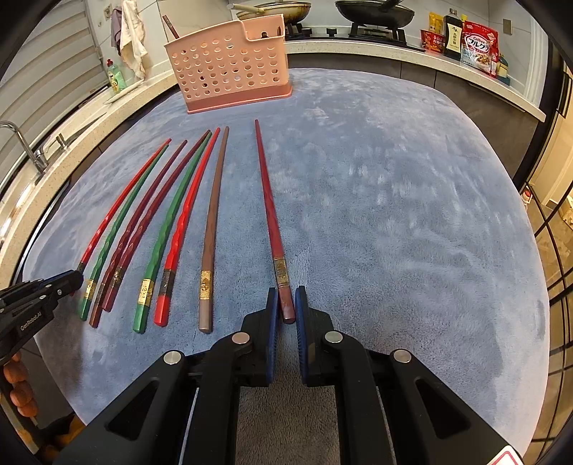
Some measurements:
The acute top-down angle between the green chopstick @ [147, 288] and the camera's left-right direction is 78 degrees.
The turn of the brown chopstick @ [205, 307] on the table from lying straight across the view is 87 degrees.
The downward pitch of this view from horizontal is 54 degrees.
